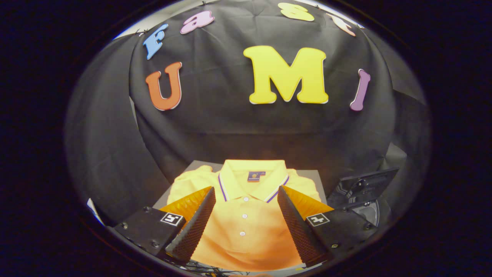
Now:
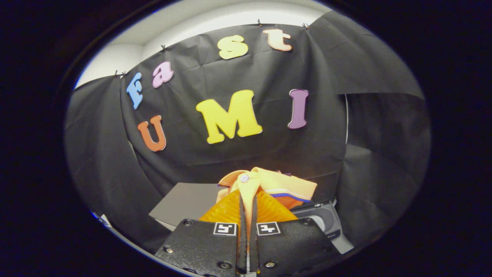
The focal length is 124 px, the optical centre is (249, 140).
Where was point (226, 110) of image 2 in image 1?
[289, 64]
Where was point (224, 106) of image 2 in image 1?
[286, 58]
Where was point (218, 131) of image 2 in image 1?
[271, 88]
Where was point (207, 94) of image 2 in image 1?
[262, 41]
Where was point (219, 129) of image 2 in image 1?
[273, 85]
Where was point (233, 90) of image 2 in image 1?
[300, 45]
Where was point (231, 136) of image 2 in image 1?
[287, 98]
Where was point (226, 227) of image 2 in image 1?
on the gripper
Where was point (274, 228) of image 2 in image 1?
on the gripper
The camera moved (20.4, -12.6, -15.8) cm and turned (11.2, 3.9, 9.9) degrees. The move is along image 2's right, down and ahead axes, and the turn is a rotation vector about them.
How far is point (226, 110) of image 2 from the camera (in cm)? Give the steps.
In image 1: (289, 64)
Lens distortion: too large to triangulate
Depth ≈ 66.4 cm
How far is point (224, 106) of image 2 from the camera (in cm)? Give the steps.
In image 1: (286, 58)
Lens distortion: too large to triangulate
Depth ≈ 65.8 cm
